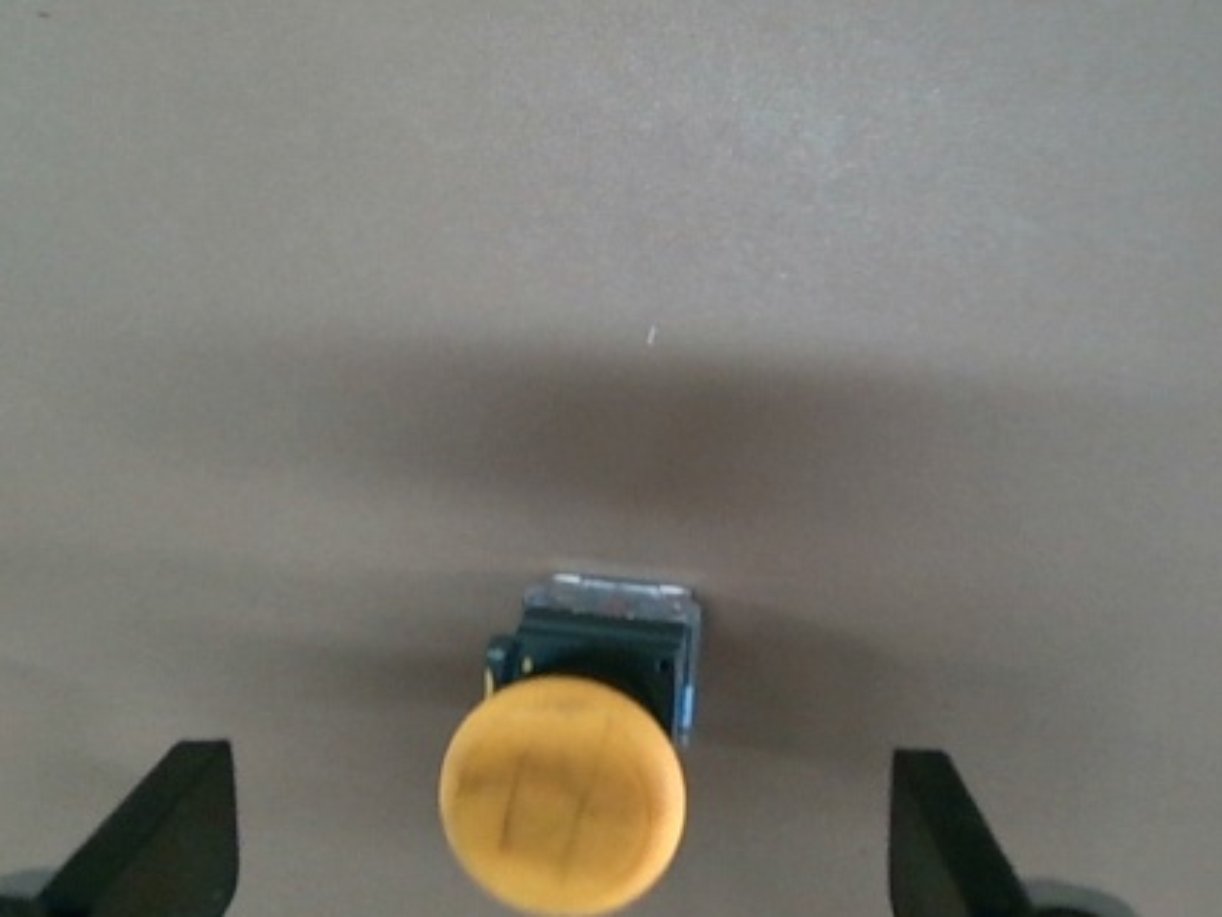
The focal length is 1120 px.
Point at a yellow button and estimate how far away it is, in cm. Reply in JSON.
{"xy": [560, 771], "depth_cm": 17.3}
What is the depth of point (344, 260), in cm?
24.8
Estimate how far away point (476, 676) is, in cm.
25.3
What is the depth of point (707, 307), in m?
0.24
